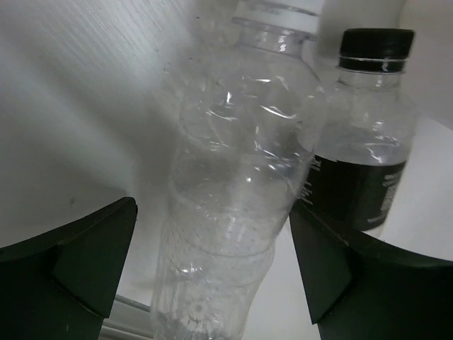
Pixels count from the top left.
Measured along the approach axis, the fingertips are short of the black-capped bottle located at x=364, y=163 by 0.010 metres.
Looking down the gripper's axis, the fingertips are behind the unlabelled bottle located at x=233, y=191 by 0.005 metres.
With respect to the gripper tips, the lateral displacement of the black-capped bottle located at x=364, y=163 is 0.077 metres right.
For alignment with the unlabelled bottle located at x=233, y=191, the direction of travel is right.
